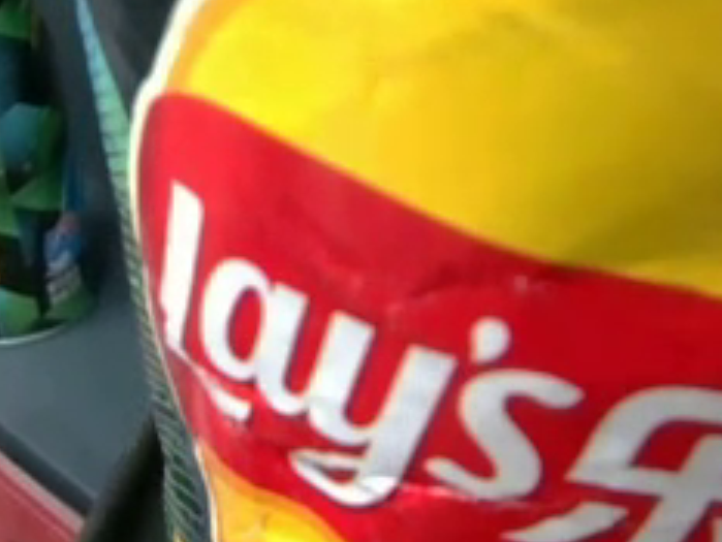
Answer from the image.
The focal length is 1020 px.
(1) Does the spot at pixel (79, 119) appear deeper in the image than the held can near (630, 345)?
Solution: Yes
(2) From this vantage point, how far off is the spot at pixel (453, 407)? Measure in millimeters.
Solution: 48
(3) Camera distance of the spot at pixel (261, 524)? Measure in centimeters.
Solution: 5.6
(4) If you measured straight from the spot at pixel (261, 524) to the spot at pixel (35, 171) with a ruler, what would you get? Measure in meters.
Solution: 0.305
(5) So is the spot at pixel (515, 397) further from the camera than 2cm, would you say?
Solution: Yes
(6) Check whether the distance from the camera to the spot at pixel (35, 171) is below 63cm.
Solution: Yes
